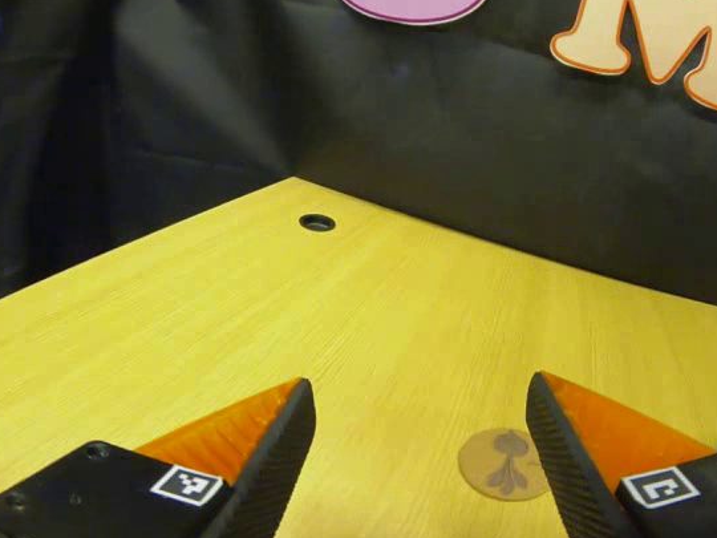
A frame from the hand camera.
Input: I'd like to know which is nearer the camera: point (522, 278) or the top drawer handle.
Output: not visible
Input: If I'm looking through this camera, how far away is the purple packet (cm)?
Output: purple packet not visible
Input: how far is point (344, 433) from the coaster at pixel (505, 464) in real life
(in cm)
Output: approx. 12.8 centimeters
